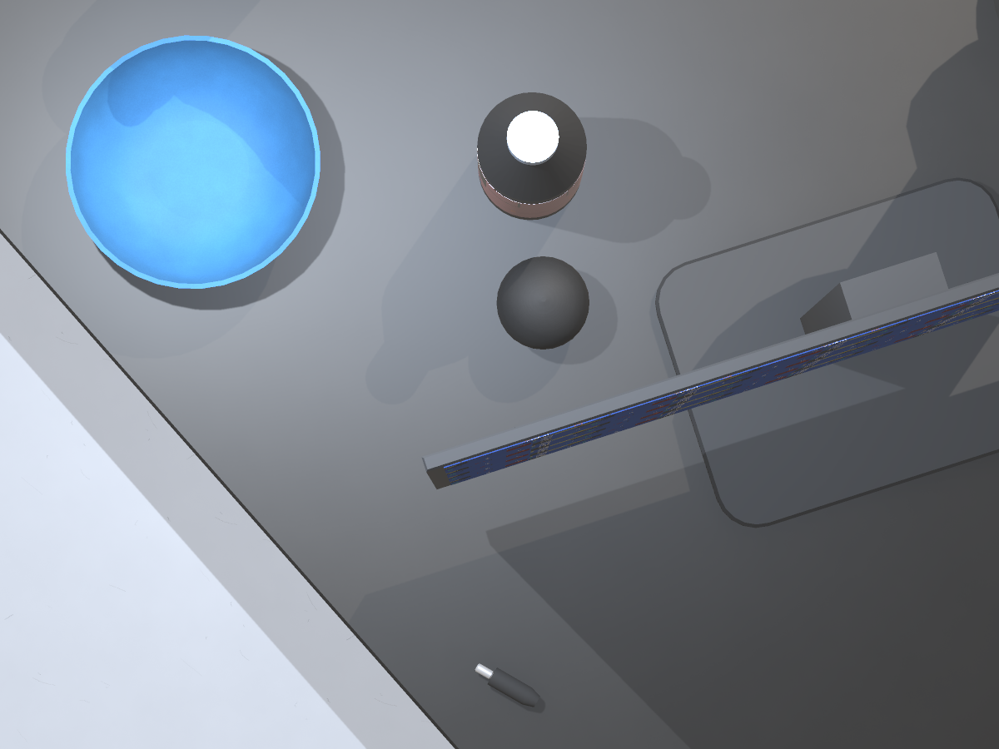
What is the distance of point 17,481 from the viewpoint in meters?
2.97

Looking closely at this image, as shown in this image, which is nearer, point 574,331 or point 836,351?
point 836,351

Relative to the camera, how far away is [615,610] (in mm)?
2313

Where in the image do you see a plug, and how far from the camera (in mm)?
(509, 686), 2299 mm

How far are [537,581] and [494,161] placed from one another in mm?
276

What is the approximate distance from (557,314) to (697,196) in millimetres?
128

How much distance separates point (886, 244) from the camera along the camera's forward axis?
7.599 ft

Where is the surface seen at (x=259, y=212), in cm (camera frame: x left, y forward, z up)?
(14.8, 231.8, 10.0)

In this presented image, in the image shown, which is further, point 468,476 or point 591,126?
point 591,126

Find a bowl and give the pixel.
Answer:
[192,161]

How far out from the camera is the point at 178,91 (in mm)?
2321

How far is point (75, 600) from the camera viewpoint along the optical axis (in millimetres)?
2965

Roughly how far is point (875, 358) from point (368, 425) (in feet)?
1.03

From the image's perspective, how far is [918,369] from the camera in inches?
91.01

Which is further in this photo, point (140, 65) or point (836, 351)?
point (140, 65)

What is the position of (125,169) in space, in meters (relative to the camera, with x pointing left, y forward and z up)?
(0.231, 2.321, 0.126)

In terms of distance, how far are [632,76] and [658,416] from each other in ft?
0.84

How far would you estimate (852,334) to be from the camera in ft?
6.26

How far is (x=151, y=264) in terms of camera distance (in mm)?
2296
